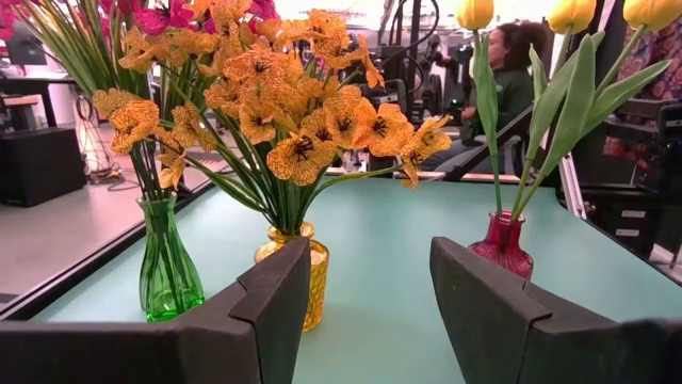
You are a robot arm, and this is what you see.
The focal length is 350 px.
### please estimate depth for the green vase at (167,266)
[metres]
0.348 metres

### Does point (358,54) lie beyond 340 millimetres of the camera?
no

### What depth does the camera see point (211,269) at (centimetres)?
44.6 centimetres

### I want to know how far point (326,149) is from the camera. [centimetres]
19.3 centimetres

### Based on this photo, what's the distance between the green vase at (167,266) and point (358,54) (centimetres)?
27.9 centimetres

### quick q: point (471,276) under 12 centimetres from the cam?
yes

